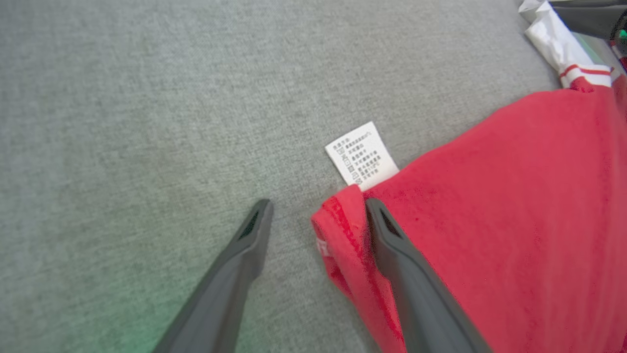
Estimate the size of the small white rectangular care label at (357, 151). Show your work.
Physical size ~ 2.7 cm
Endpoints: (347, 132), (376, 184)
Size in the image = sqrt((376 - 347)**2 + (184 - 132)**2) = 60 px
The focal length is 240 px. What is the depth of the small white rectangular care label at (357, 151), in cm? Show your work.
Depth = focal length * physical size / size in the image = 240 * 2.7 / 60 = 10.8 cm
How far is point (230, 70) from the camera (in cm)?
10.3
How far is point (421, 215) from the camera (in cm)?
10.8
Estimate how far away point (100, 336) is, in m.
0.070
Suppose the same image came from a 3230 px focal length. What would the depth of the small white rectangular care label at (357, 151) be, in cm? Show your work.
Depth = focal length * physical size / size in the image = 3230 * 2.7 / 60 = 145.3 cm
